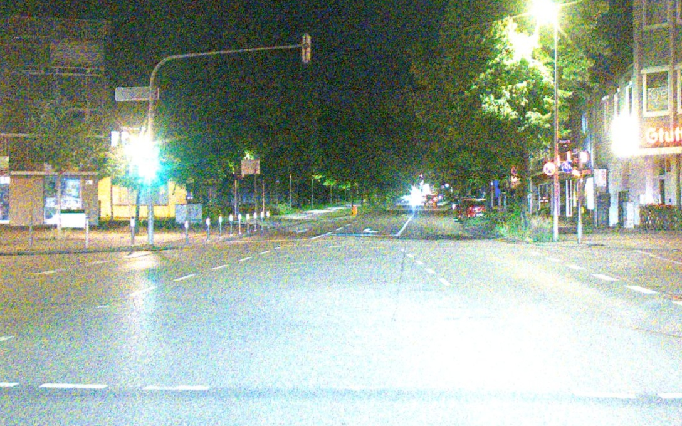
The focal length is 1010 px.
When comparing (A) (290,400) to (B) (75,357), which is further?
(B) (75,357)

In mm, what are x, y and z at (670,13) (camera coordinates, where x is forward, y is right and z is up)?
(38529, 12836, 7413)

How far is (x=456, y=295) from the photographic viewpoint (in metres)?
16.1

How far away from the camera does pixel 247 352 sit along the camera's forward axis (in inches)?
398

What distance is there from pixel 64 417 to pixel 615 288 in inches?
486

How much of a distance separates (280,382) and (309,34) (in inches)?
1014

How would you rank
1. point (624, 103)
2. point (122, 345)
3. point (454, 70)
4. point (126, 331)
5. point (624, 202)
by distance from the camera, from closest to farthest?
point (122, 345), point (126, 331), point (454, 70), point (624, 103), point (624, 202)

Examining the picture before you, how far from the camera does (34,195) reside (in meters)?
53.2

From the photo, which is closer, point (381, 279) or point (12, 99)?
point (381, 279)

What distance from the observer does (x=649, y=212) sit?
3943 cm

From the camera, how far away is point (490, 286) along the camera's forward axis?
18.1 meters

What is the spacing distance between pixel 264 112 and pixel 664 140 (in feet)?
92.5

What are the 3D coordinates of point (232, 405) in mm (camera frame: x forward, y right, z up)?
(7587, -801, -1350)

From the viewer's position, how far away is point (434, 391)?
804cm

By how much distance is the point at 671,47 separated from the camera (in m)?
38.4

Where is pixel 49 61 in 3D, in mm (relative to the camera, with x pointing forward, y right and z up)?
(52550, -14828, 7384)

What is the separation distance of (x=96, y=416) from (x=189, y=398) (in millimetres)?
754

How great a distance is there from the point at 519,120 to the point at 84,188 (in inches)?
998

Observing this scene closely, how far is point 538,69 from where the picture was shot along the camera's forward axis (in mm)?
38013

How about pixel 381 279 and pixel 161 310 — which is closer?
pixel 161 310

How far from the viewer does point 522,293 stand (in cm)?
1662

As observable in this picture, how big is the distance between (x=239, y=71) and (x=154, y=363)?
49.9m

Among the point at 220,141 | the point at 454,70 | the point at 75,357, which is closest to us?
the point at 75,357
